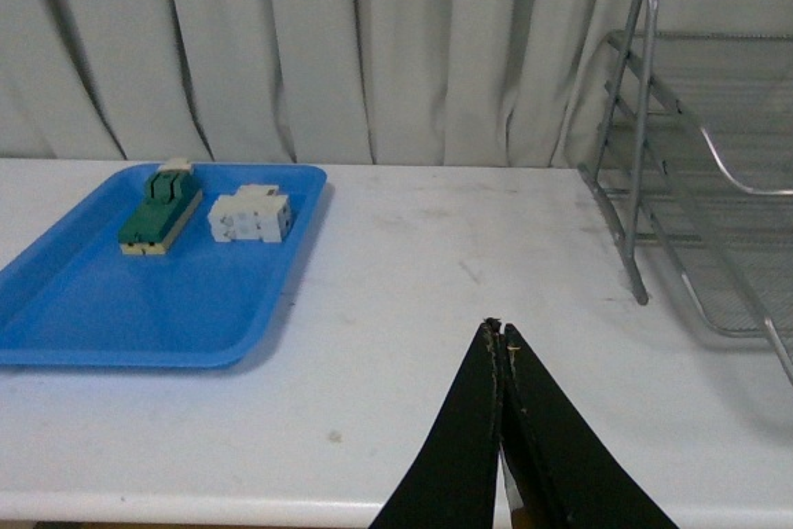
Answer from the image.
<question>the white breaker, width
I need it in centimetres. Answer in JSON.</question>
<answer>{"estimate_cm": 8.3}</answer>
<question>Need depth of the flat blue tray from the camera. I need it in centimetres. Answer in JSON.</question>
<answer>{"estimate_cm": 50.1}</answer>
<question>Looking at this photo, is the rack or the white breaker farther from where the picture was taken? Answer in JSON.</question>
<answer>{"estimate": "white breaker"}</answer>
